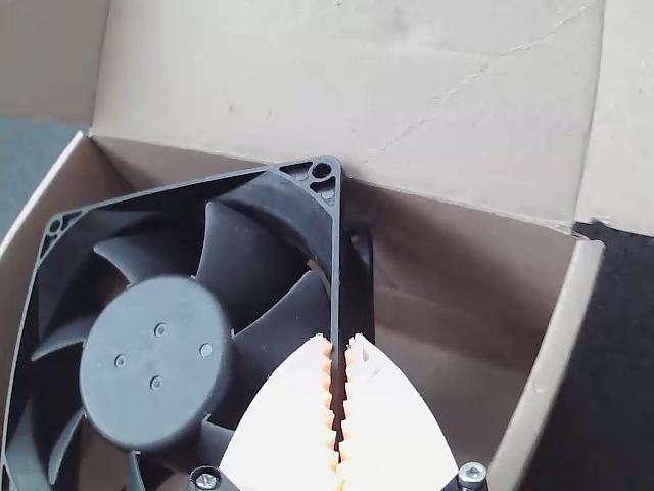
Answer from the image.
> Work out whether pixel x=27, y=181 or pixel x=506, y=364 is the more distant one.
Pixel x=27, y=181
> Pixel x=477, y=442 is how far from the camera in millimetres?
~185 millimeters
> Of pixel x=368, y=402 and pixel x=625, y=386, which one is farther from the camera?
Pixel x=625, y=386
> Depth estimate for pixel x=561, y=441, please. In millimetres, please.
~171 millimeters
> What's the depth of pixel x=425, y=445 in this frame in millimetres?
~107 millimeters
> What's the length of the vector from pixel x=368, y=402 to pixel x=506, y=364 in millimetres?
~92 millimeters
